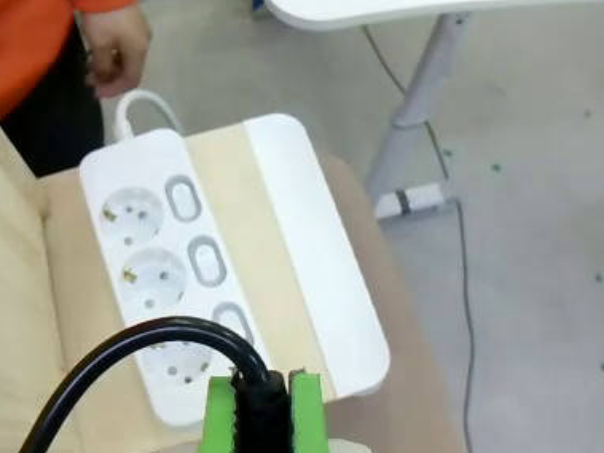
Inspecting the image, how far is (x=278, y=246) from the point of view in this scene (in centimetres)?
36.8

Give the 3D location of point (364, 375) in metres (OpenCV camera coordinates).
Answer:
(0.039, 0.090, 0.341)

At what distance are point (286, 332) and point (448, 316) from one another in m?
1.088

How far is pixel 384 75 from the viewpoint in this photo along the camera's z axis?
65.01 inches

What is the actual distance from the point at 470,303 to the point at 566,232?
370mm

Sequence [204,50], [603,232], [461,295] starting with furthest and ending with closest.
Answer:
[204,50] → [603,232] → [461,295]

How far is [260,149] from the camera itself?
394mm

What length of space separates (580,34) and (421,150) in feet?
2.813

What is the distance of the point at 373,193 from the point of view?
51.00 inches

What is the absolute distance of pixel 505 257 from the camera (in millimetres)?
1430

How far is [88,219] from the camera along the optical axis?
14.36 inches

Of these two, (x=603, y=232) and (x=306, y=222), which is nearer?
(x=306, y=222)

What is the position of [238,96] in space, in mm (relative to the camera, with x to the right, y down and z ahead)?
(-174, -363, 1578)

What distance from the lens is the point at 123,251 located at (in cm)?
32.2

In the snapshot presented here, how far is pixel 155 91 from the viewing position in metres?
1.564

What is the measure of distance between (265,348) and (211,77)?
1.373 metres

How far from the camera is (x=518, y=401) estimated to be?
1.290 metres

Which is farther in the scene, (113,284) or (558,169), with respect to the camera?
(558,169)

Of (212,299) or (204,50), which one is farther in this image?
(204,50)

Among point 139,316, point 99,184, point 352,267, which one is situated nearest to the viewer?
point 139,316

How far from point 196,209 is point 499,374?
117.6 cm

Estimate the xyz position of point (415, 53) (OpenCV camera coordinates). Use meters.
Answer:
(0.351, -0.528, 1.696)

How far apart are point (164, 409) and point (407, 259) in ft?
3.839
